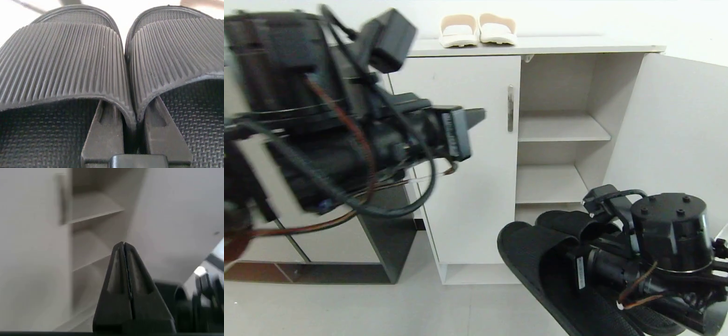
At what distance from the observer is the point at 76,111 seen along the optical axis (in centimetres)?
10.2

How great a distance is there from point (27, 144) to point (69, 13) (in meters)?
0.10

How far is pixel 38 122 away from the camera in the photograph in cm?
10.2

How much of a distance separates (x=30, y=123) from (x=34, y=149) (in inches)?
0.63

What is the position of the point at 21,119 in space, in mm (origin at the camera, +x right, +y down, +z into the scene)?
(-54, 21, 100)

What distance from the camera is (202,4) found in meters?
0.42

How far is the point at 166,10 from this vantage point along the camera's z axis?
12.5 cm

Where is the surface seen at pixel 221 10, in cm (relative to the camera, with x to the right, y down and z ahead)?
(27.5, -18.6, 40.4)

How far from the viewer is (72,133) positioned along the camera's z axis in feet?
0.33

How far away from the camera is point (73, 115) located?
0.10 metres

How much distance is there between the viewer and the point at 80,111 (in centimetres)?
10.2

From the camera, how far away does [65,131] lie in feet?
0.33

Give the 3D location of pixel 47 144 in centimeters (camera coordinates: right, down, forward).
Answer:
(-3.7, 3.5, 9.6)

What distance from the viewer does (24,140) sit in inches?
3.75
